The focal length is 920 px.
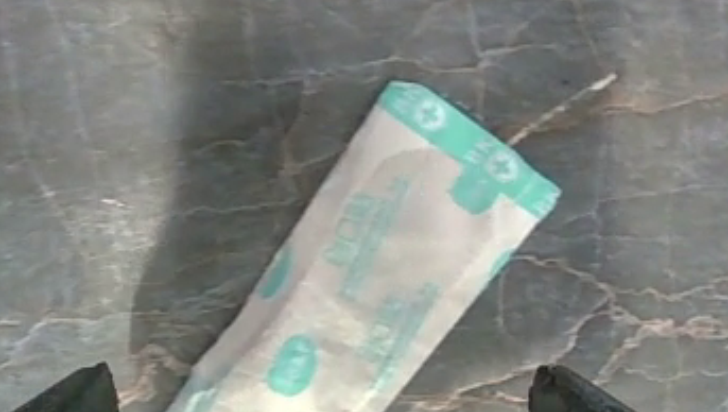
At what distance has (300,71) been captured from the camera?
0.145 meters

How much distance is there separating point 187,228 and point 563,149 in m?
0.062

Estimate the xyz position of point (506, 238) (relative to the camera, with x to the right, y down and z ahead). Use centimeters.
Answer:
(2.3, 0.6, 15.0)

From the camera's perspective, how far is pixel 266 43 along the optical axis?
0.144 meters

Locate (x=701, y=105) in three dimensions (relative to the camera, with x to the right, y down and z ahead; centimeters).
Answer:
(5.2, -1.5, 14.4)

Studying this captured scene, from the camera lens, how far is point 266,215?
0.152 m

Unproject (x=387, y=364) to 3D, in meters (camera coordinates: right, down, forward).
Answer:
(0.004, 0.028, 0.158)

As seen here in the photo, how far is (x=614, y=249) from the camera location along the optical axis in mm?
151

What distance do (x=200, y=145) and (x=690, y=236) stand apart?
0.265 feet

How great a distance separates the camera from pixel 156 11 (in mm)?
143

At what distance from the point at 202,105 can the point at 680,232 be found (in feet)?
0.261

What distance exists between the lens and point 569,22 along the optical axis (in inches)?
5.58

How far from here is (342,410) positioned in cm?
16.0

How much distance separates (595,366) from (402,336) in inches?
1.32

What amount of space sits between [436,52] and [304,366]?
0.188ft

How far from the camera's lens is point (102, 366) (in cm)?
14.3

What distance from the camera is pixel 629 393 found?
159mm
